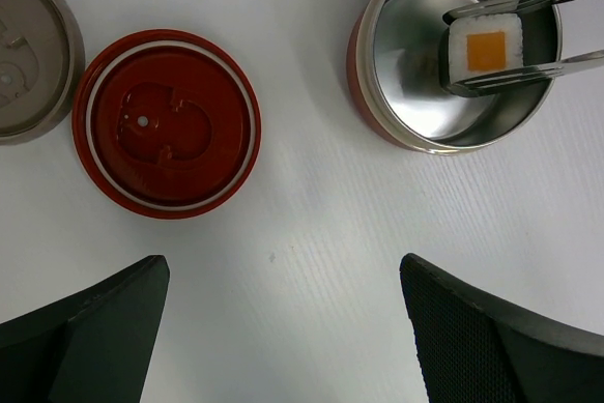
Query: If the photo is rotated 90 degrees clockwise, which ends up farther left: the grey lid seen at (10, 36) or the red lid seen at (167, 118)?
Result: The red lid.
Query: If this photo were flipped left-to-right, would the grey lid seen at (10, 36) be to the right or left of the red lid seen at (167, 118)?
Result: Right.
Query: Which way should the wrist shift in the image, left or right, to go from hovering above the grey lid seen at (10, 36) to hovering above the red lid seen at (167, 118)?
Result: Right.
